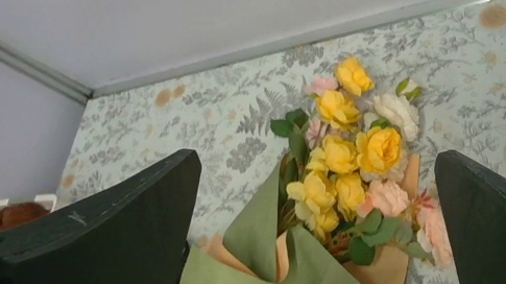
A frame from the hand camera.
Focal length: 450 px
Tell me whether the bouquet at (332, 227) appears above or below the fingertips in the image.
below
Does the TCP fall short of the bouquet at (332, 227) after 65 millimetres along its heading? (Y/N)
Y
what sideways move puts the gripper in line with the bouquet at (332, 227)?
right: 0.6 inches
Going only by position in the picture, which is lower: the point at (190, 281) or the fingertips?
the point at (190, 281)
